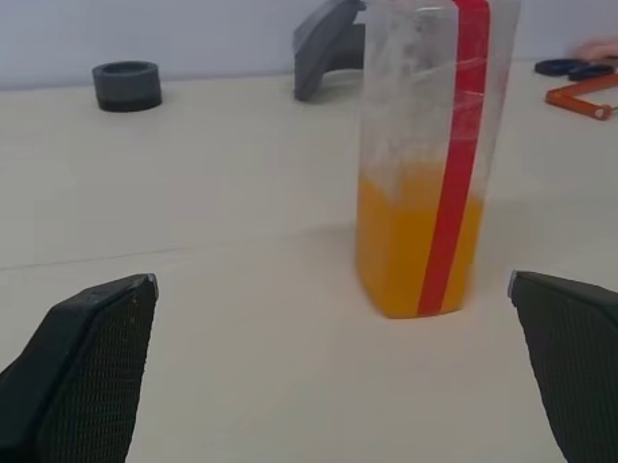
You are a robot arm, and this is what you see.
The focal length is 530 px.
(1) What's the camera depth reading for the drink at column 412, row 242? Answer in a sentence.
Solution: The drink at column 412, row 242 lies at roughly 22.1cm from the camera.
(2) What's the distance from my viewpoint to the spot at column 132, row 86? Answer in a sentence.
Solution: The camera sees the spot at column 132, row 86 at a depth of 51.9cm.
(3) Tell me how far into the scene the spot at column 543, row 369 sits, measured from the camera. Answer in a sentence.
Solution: The spot at column 543, row 369 appears at a camera distance of 9.2cm.
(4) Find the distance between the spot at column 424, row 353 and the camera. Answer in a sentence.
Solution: From the lens, the spot at column 424, row 353 is about 22.9cm away.
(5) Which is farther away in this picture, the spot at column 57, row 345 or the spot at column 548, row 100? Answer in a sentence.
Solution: Seen from the camera, of the spot at column 57, row 345 and the spot at column 548, row 100 the further one is the spot at column 548, row 100.
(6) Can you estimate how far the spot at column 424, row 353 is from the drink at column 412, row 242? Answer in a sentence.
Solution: The distance separating the drink at column 412, row 242 and the spot at column 424, row 353 is roughly 4.9cm.
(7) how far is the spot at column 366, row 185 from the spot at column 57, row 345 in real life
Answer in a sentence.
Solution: Taking depth into account, the spot at column 57, row 345 and the spot at column 366, row 185 are 18.1cm apart.
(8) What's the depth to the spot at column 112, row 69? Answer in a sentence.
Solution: The spot at column 112, row 69 has a depth from the camera of 54.4cm.
